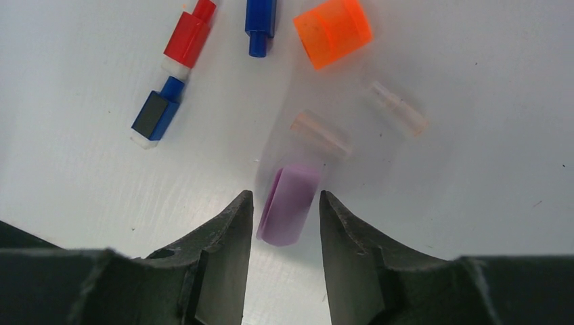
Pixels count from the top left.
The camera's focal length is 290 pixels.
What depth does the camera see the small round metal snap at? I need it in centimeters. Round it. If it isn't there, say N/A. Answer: N/A
If I'm looking through this camera, how far away is the surface at (x=49, y=143)? I need it in centimeters. Round it. Answer: Roughly 17cm.
i need the depth for the orange cap
I need it in centimeters. Round it. If it isn't there, say N/A. Answer: Around 14cm.
What is the distance between the camera and the surface at (x=135, y=59)? I need it in centimeters. Round it. Answer: Depth: 16cm.
